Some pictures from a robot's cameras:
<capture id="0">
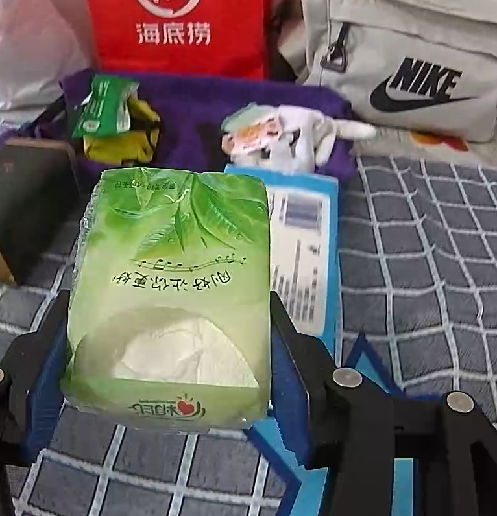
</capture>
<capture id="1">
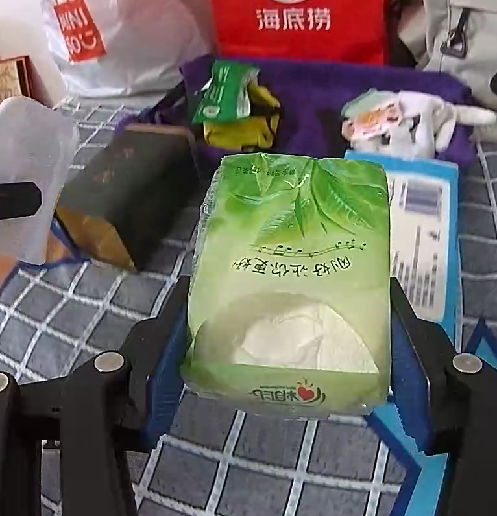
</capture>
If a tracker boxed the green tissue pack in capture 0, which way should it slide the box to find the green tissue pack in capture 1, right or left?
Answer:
Right
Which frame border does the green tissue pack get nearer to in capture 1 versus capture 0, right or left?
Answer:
Right
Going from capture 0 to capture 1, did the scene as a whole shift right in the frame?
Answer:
Yes
